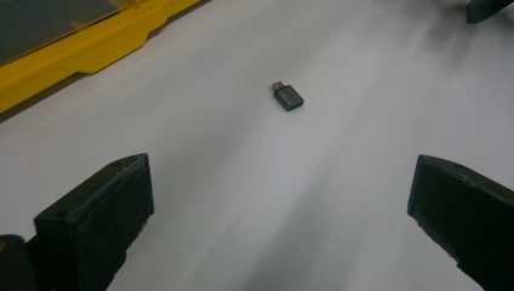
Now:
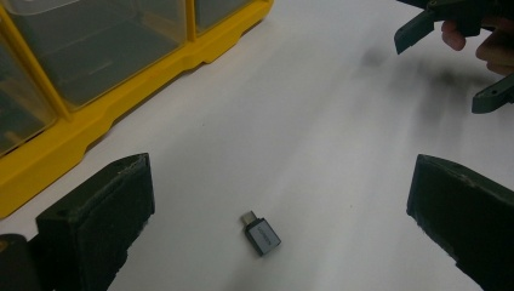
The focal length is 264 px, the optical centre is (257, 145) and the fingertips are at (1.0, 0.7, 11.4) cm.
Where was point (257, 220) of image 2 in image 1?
[284, 86]
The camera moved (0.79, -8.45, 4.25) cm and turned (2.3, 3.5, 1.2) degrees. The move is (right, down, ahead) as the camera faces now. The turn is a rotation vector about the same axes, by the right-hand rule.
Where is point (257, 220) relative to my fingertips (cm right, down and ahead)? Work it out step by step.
Match in image 1: (284, 86)
Lens distortion: small
Without the rotation = (284, 86) rotated by (-2.3, -3.5, -1.2) degrees = (267, 97)
Shift in y = 97 − 220 = -123 px
Pixels from centre = 97 − 145 = -48 px
Depth = (focal length × move down − pixels from centre × move ahead) / shift = (264 × (-8.45) − (-48) × 4.25) / (-123) = (-2230.8 − (-204)) / (-123) = -2026.8 / (-123) = 16.5 cm
Right of the camera = (x − centre x) × depth / focal length = (257 − 257) × 16.5 / 264 = 0.0 cm
Down from the camera = (y − centre y) × depth / focal length = (220 − 145) × 16.5 / 264 = 4.7 cm
Offset = (right, down, depth) − fingertips = (0.0, 4.7, 16.5) − (1.0, 0.7, 11.4) = (-1.0, 4.0, 5.1) cm
Between the fingers? no
